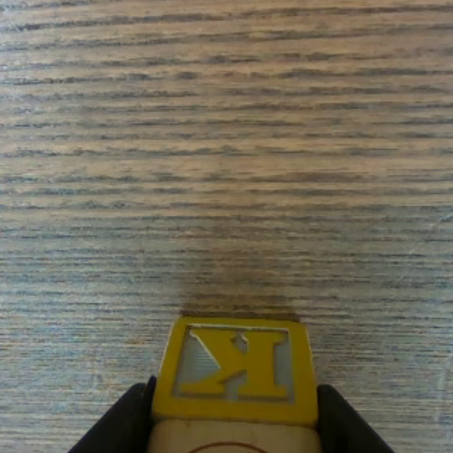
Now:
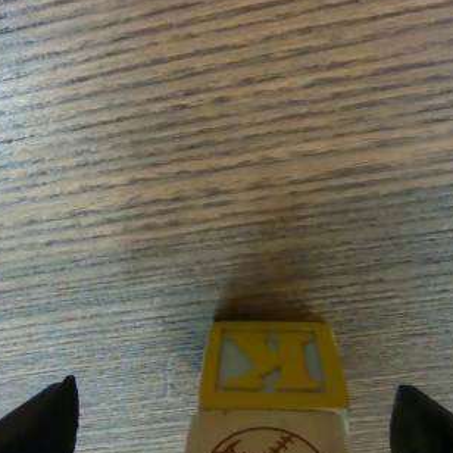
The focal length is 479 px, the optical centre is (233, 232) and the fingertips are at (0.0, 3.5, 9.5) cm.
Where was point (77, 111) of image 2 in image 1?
[22, 62]
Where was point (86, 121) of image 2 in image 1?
[31, 76]
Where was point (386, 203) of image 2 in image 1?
[352, 217]
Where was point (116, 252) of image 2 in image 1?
[52, 227]
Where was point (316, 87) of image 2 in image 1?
[294, 78]
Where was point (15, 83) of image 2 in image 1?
out of view
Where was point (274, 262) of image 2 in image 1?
[223, 262]
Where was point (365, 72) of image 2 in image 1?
[349, 70]
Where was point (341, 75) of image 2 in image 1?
[323, 69]
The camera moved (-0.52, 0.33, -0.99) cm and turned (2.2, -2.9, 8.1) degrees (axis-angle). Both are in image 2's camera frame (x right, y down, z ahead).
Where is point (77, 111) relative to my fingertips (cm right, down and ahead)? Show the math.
Match in image 1: (22, 62)
Lens distortion: small
Corrected for the turn = (22, 62) rotated by (-2.2, 2.9, -8.1) degrees = (33, 114)
Disparity in x = 33 - 77 = -44 px
Pixels from centre = 33 - 233 = -200 px
Depth = (focal length * move right - pixels from centre * move ahead) / disparity = (479 * (-0.52) - (-200) * (-0.99)) / (-44) = (-249.08 - 198) / (-44) = -447.08 / (-44) = 10.2 cm
Right of the camera = (x - centre x) * depth / focal length = (77 - 233) * 10.2 / 479 = -3.3 cm
Down from the camera = (y - centre y) * depth / focal length = (111 - 232) * 10.2 / 479 = -2.6 cm
Offset = (right, down, depth) - fingertips = (-3.3, -2.6, 10.2) - (0.0, 3.5, 9.5) = (-3.3, -6.1, 0.7) cm
Between the fingers? no
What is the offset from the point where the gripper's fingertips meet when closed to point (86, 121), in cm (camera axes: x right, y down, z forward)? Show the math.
Match in image 1: (31, 76)
Lens distortion: small
Corrected for the turn = (31, 76) rotated by (-2.2, 2.9, -8.1) degrees = (43, 126)
Disparity in x = 43 - 86 = -43 px
Pixels from centre = 43 - 233 = -190 px
Depth = (focal length * move right - pixels from centre * move ahead) / disparity = (479 * (-0.52) - (-190) * (-0.99)) / (-43) = (-249.08 - 188.1) / (-43) = -437.18 / (-43) = 10.2 cm
Right of the camera = (x - centre x) * depth / focal length = (86 - 233) * 10.2 / 479 = -3.1 cm
Down from the camera = (y - centre y) * depth / focal length = (121 - 232) * 10.2 / 479 = -2.4 cm
Offset = (right, down, depth) - fingertips = (-3.1, -2.4, 10.2) - (0.0, 3.5, 9.5) = (-3.1, -5.9, 0.7) cm
Between the fingers? no
